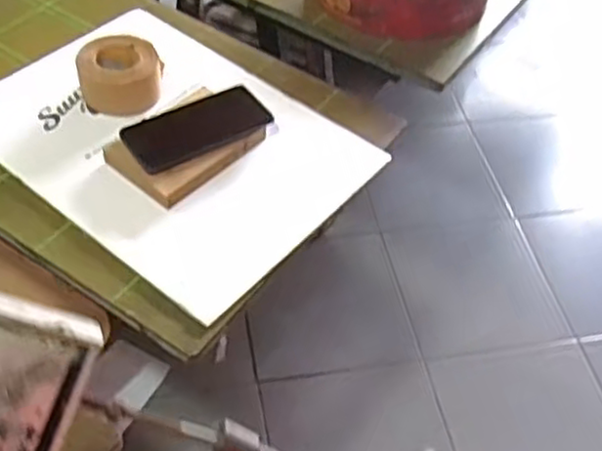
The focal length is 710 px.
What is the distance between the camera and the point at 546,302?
1.867 meters

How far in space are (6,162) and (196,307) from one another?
280 mm

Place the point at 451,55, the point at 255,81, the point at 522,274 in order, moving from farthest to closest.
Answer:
the point at 522,274 → the point at 451,55 → the point at 255,81

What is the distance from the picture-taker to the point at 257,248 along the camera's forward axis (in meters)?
0.708

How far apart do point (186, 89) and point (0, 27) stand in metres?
0.273

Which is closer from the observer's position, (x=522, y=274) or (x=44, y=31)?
(x=44, y=31)

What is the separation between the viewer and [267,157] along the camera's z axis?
79.0 centimetres

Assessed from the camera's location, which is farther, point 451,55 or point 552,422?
point 552,422

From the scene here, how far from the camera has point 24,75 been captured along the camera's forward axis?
861mm

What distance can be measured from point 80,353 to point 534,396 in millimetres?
1679

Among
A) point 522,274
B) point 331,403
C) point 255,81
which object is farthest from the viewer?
point 522,274

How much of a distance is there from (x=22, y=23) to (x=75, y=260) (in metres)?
0.397

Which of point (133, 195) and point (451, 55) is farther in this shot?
point (451, 55)

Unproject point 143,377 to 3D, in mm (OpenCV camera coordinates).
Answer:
(-342, 329, 1541)

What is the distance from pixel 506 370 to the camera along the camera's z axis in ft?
5.949

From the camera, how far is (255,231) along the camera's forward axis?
723mm

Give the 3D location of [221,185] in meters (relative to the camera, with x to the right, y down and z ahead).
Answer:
(-0.085, -0.042, 0.761)

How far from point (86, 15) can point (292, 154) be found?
0.368 m

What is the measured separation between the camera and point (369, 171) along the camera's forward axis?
78.0 cm

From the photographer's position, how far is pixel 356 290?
1731 mm

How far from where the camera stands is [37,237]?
0.705m

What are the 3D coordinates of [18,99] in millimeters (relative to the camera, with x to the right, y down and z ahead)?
(-329, -147, 829)

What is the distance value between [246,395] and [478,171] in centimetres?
103.3
